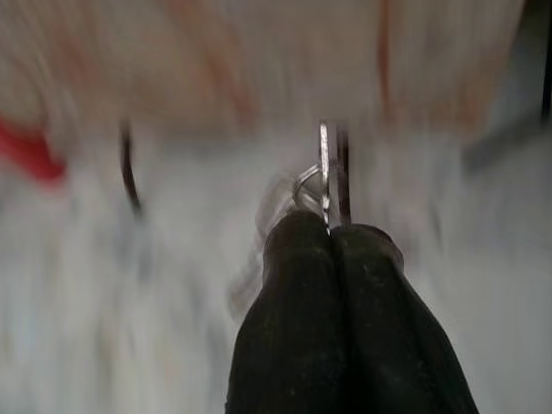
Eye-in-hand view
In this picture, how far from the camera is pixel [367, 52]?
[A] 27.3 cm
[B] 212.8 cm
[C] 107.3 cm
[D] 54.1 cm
[D] 54.1 cm

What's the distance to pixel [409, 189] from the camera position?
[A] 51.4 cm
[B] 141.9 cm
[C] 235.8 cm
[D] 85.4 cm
[D] 85.4 cm

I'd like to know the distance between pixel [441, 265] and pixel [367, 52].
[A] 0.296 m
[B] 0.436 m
[B] 0.436 m

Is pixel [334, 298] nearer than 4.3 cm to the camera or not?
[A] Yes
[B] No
[B] No

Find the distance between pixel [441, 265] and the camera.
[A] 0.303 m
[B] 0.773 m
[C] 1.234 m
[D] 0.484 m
[B] 0.773 m

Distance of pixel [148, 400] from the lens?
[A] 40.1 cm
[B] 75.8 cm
[B] 75.8 cm

